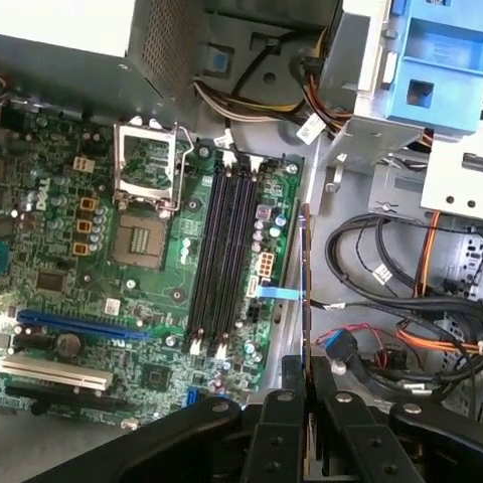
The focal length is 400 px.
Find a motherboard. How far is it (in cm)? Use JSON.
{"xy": [142, 238], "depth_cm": 32.5}
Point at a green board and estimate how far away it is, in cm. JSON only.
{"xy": [131, 281], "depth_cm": 32.4}
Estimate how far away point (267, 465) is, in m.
0.078
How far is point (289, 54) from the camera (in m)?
0.329
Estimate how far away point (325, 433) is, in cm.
11.4
